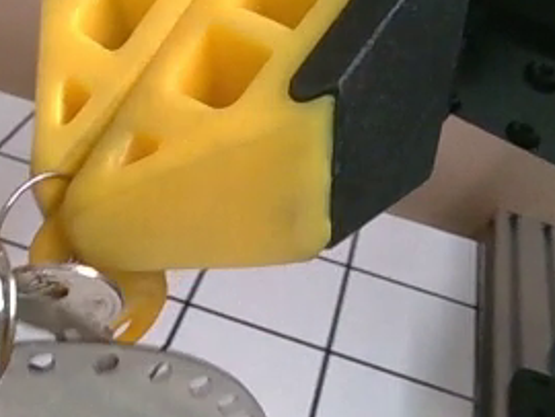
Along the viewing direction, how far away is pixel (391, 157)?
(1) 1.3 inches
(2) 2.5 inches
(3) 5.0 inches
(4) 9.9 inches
3
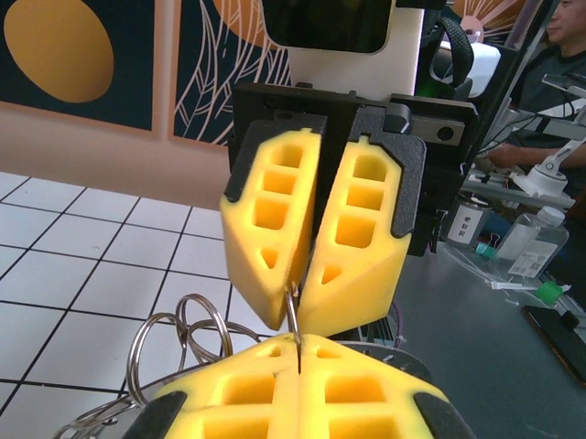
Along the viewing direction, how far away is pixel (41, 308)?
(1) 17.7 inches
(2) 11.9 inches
1
